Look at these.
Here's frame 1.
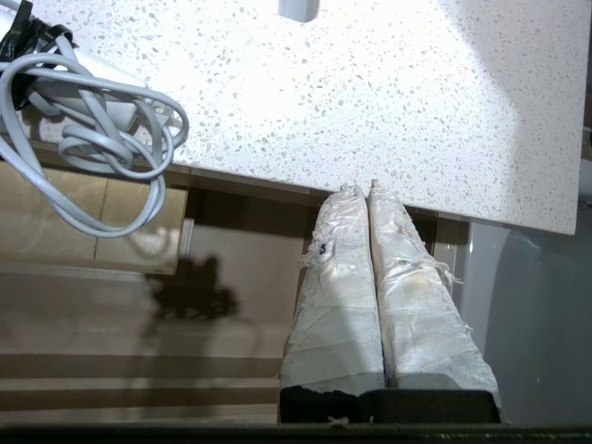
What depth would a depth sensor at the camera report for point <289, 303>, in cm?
88.6 cm.
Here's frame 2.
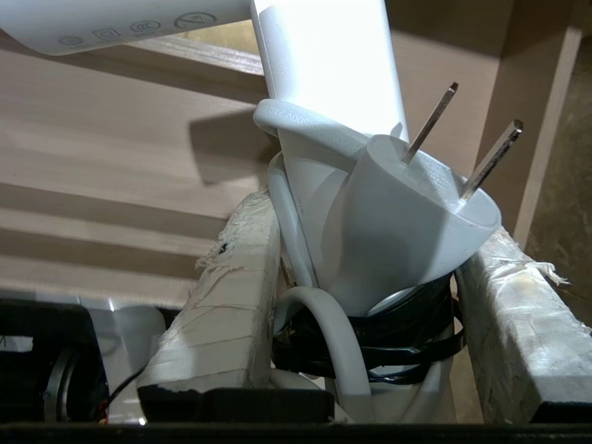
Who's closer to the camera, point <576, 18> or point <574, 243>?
Point <576, 18>.
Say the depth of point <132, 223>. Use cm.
43.3 cm.
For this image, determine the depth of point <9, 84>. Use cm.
45.7 cm.
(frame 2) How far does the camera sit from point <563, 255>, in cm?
48.0 cm.
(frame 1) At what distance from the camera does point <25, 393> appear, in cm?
72.6 cm.
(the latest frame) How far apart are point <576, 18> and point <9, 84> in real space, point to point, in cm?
60.1 cm.
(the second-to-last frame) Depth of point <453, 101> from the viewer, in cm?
37.0 cm.
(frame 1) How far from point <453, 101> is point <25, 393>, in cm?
82.4 cm.
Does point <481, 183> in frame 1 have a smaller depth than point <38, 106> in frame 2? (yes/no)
Yes.
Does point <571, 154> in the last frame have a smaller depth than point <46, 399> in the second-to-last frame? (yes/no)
Yes.
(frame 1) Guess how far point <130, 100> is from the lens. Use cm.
25.3 cm.
